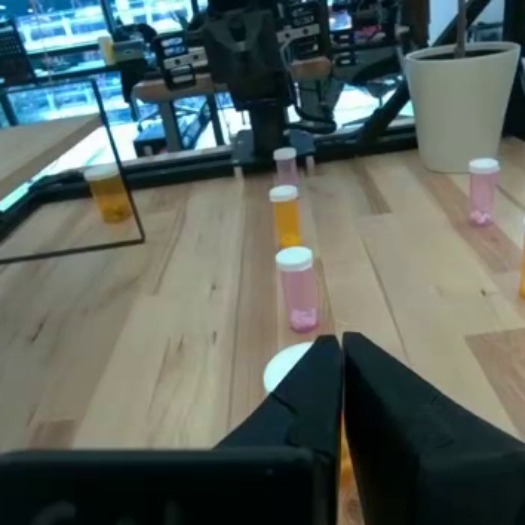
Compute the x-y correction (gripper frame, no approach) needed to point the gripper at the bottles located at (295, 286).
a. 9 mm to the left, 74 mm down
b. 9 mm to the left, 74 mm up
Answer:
a
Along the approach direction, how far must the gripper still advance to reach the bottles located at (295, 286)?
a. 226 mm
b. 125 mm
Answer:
a
